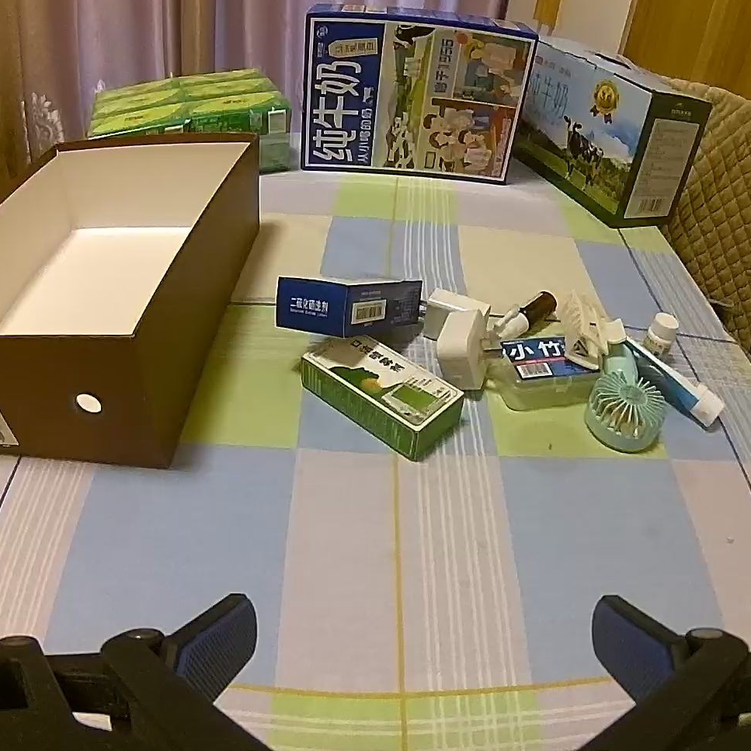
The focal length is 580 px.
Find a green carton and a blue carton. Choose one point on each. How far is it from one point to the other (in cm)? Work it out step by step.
Green carton: at (382, 395), depth ≈ 40.7 cm
Blue carton: at (347, 304), depth ≈ 38.9 cm
Gap in the image plane ≈ 6.7 cm
Depth gap = 40.7 − 38.9 = 1.8 cm
Straight-line distance = √(gap in the image plane² + depth gap²) = √(6.7² + 1.8²) = 6.9 cm
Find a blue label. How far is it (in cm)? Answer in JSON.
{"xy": [537, 372], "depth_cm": 44.7}
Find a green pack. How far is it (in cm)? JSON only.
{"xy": [199, 112], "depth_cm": 58.9}
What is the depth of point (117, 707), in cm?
7.8
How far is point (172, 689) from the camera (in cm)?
7.8
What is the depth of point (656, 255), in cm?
67.1
